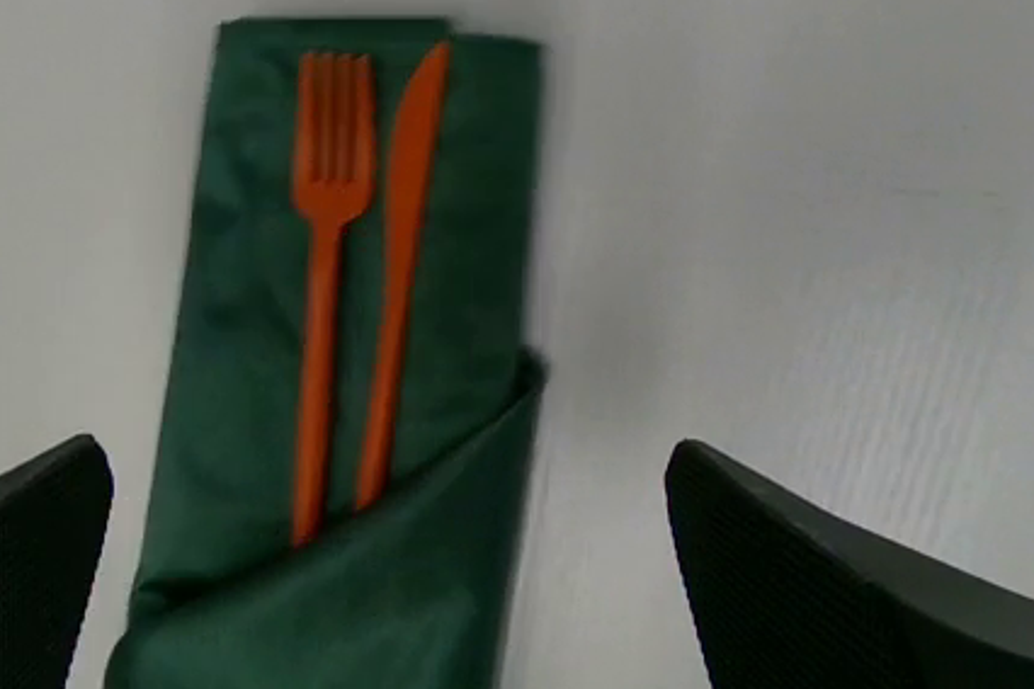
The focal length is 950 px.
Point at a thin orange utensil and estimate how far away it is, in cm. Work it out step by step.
Position in the image: (333, 144)
Edge pixels: (318, 526), (338, 56)
Size in pixels = sqrt((338 - 318)^2 + (526 - 56)^2) = 470 px
Actual size ≈ 13.8 cm
Depth = focal length * actual size / size in pixels = 950 * 13.8 / 470 = 27.9 cm
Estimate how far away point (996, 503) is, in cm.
24.9
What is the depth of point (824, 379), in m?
0.257
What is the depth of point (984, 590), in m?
0.090
